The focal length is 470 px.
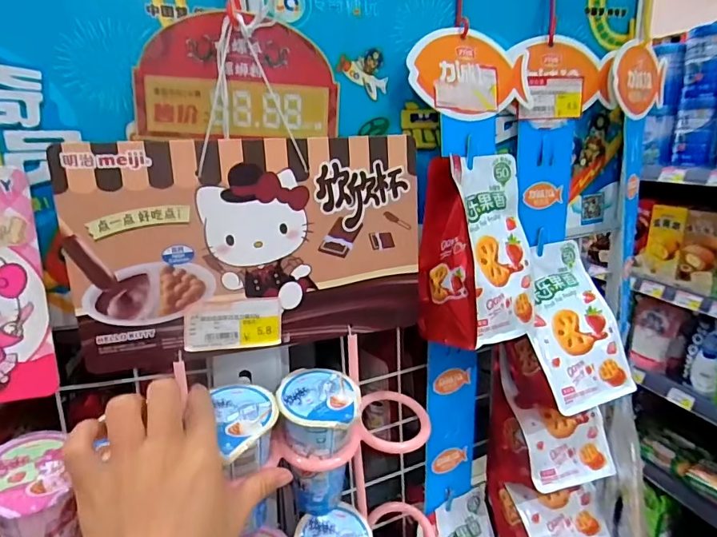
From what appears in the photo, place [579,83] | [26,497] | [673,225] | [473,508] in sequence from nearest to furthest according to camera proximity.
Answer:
[26,497]
[579,83]
[473,508]
[673,225]

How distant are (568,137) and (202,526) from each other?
435 mm

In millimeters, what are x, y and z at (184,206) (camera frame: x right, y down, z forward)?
(-119, -42, 321)

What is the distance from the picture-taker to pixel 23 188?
0.987ft

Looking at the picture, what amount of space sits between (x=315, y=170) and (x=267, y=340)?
13.3cm

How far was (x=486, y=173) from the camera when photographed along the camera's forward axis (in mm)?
405

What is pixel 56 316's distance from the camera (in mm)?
340

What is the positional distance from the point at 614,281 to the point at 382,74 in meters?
0.352

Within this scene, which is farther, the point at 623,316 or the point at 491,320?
the point at 623,316

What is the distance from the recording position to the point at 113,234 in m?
0.310

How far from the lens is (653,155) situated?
4.565 ft

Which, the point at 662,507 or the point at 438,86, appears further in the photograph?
the point at 662,507

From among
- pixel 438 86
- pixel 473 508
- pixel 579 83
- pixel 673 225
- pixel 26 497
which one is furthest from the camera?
pixel 673 225

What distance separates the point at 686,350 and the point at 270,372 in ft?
4.849

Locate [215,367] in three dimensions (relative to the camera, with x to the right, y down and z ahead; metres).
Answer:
(-0.116, 0.081, 0.383)

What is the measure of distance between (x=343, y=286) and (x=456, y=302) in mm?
92

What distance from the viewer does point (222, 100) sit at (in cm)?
31.7

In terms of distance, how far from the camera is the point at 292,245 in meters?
0.350

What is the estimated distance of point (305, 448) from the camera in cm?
35.9

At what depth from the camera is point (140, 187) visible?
1.017 feet

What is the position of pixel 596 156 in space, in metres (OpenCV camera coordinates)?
(0.247, -0.117, 0.487)

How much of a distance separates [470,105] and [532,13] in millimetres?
127

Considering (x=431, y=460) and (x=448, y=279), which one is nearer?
(x=448, y=279)
